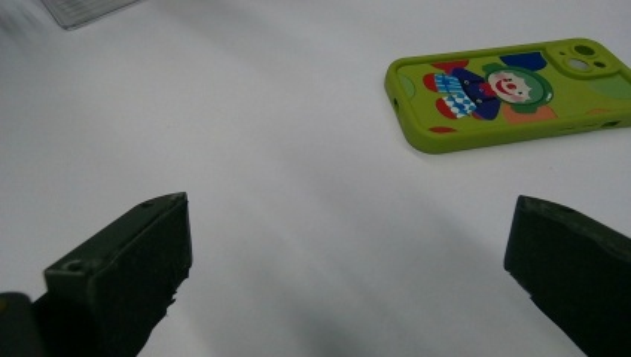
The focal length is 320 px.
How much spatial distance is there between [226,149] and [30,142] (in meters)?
0.13

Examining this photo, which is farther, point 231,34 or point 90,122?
point 231,34

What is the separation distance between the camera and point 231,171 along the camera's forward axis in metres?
0.18

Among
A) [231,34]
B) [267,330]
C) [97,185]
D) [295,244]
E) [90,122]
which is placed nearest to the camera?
[267,330]

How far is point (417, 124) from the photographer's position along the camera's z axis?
0.18 metres

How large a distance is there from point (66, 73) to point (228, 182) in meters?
0.17

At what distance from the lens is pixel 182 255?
0.271 feet

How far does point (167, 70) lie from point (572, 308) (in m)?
0.26

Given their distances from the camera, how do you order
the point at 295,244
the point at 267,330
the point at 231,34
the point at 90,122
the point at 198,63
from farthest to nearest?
1. the point at 231,34
2. the point at 198,63
3. the point at 90,122
4. the point at 295,244
5. the point at 267,330

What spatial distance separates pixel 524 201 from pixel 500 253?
0.08m

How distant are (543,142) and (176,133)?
0.720 ft

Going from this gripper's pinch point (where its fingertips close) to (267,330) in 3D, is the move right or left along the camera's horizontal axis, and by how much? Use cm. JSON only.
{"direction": "left", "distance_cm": 2.9}

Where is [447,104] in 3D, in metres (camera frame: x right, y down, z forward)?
(0.079, -0.044, 0.192)

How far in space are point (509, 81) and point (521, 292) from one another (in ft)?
0.44

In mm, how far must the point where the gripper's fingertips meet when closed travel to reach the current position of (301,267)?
52

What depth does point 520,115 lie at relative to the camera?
0.609 ft

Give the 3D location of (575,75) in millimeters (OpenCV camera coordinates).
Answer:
(163, -65, 201)

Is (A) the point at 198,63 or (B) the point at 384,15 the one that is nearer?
(A) the point at 198,63

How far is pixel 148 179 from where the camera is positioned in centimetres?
18.2

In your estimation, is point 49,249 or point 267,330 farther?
point 49,249

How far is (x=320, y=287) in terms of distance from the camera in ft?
0.47

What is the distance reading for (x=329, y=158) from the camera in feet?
0.61

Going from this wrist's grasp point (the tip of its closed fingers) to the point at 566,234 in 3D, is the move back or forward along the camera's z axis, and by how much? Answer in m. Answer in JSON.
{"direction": "back", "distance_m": 0.041}

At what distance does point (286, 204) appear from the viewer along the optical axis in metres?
0.17

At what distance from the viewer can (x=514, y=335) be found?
128 millimetres

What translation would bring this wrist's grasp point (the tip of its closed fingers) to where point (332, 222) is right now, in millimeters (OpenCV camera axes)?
(0, 15, 49)

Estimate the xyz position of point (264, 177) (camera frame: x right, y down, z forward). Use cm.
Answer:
(-2.8, 0.0, 17.9)
